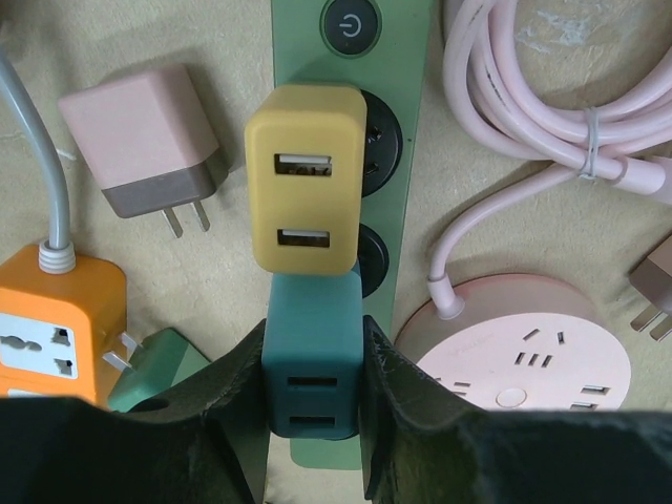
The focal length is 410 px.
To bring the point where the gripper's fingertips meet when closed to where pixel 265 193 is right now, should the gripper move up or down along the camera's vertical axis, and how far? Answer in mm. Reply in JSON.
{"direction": "up", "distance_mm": 39}

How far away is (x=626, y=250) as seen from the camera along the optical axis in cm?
18.5

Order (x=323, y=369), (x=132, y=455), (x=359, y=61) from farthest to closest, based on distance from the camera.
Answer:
(x=359, y=61), (x=323, y=369), (x=132, y=455)

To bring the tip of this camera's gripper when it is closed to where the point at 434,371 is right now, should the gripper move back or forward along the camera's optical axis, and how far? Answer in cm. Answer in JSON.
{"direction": "forward", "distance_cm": 3.7}

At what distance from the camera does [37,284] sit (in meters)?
0.168

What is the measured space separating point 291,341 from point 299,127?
5.1 centimetres

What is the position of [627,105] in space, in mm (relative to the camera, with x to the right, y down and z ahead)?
(98, -51, 138)

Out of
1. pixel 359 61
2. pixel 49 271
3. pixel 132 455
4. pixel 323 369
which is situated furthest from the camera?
pixel 49 271

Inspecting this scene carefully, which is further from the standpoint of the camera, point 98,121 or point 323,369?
point 98,121

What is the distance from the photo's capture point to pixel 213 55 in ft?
0.477

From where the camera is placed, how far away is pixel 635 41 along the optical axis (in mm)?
141

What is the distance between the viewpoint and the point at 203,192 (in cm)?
14.5

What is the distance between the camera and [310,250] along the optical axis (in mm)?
98

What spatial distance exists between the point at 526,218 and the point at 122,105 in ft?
0.530

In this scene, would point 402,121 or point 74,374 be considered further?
point 74,374

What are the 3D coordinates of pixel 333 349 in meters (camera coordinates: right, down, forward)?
(-0.002, 0.024, 0.103)

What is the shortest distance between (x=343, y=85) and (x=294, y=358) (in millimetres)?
78

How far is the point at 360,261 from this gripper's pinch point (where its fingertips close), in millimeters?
28

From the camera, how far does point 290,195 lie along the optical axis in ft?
0.298

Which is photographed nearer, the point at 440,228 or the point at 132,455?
the point at 132,455

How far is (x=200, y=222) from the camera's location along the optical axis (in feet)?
0.529

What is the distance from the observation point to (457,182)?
0.169 metres

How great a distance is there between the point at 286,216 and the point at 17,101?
0.111 meters

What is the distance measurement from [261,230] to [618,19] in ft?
0.465

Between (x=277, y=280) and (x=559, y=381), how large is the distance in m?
0.149

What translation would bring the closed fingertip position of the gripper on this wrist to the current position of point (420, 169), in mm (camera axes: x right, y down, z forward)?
(40, -60, 18)

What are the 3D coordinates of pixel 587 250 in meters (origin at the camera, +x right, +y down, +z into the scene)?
(0.112, -0.002, 0.185)
